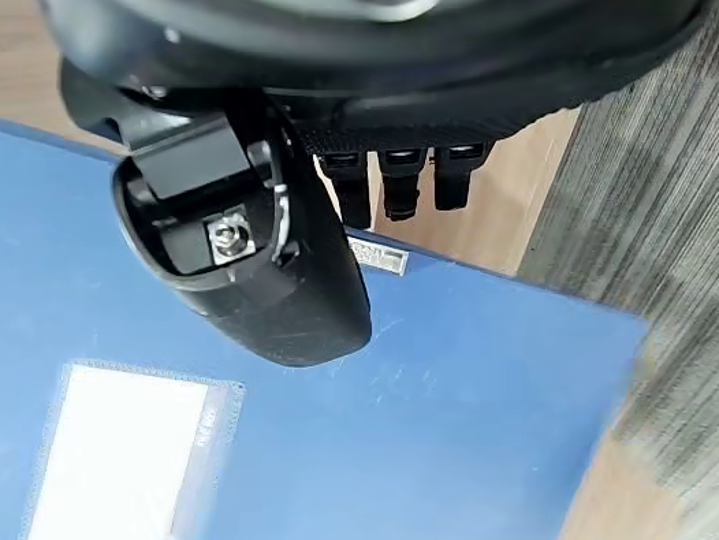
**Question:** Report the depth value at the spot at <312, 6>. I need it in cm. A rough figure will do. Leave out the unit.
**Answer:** 4

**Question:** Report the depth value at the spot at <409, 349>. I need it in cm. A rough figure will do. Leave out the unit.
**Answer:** 20

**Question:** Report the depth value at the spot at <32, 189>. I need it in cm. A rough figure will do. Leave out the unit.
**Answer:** 15

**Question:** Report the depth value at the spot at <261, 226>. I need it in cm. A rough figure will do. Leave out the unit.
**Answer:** 6

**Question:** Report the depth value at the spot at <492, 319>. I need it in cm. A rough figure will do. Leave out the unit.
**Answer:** 21

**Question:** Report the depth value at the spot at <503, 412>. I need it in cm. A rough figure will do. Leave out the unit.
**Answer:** 23

